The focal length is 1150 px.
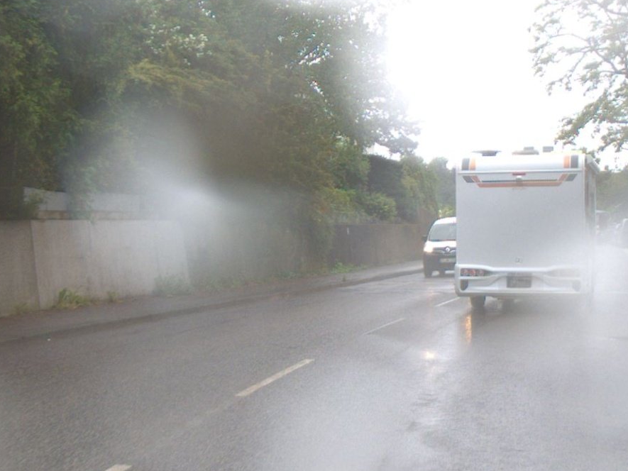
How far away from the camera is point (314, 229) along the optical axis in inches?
1389

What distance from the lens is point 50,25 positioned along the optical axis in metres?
16.9

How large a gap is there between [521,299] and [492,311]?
52 centimetres

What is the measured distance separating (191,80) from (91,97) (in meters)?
8.95

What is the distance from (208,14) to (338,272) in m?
8.86

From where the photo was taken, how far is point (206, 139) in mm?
25889

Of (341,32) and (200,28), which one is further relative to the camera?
(341,32)

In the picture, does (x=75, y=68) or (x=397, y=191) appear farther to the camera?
(x=397, y=191)

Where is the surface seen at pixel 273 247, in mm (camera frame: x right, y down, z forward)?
(-1099, 307, 31544)

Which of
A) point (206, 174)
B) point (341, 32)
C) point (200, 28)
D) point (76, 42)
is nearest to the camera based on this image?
point (76, 42)

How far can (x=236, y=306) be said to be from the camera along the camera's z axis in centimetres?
2138

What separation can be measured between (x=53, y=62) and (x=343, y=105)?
597 inches

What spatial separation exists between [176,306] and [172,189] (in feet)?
20.4

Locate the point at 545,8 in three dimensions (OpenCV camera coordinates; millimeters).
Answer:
(10392, -9748, 51111)

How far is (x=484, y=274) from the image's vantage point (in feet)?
62.6

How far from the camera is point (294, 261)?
109 ft

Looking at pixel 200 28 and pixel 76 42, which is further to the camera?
pixel 200 28

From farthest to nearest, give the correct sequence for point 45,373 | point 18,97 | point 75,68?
point 75,68 > point 18,97 > point 45,373

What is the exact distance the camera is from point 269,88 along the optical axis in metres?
29.7

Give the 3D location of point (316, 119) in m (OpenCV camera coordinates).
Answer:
(0.08, -3.27, 33.82)

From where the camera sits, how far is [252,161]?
29043 millimetres

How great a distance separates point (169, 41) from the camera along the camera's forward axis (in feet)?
87.2

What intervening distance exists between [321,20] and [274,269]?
259 inches
